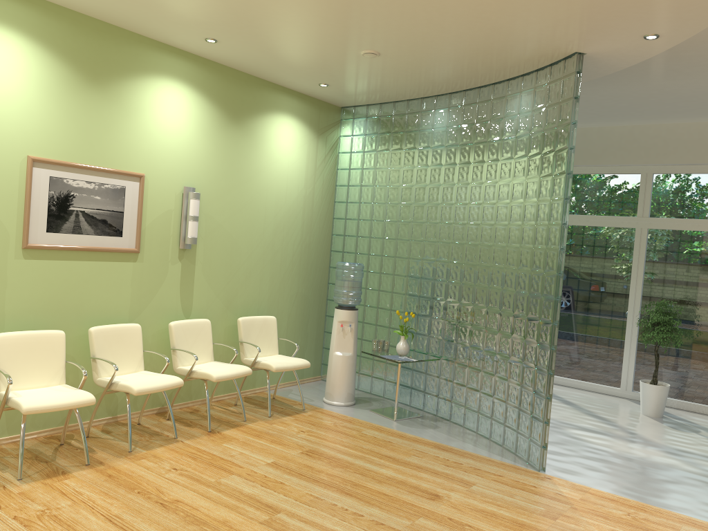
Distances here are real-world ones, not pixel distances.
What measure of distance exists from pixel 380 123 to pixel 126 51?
2942 millimetres

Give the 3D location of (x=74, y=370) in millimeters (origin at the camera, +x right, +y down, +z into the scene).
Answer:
(-2291, 858, 5022)

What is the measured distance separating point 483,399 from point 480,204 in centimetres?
187

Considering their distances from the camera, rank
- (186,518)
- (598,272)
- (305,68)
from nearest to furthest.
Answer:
(186,518)
(305,68)
(598,272)

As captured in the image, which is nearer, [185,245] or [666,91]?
[185,245]

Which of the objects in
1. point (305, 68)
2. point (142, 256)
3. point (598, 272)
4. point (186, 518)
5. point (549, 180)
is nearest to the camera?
point (186, 518)

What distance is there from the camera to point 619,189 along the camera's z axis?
8033 millimetres

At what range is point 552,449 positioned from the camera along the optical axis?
5562mm

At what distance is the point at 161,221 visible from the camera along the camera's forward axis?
5.57m

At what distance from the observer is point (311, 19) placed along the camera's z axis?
455 centimetres

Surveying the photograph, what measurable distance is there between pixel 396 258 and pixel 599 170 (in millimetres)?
3313

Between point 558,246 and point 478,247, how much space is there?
115 cm

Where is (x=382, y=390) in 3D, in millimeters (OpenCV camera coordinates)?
(317, 1423, 6951)

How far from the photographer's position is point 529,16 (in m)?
4.17

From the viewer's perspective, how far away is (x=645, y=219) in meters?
7.82

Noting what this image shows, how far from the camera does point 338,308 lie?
6478mm

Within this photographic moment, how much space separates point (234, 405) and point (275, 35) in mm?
3522

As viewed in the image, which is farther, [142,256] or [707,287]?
[707,287]

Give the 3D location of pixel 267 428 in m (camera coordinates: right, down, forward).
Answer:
(-0.78, 1.46, 5.51)

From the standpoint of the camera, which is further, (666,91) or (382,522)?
(666,91)

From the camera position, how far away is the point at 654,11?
3.93m

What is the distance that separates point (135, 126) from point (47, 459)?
276cm

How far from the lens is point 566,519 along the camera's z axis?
160 inches
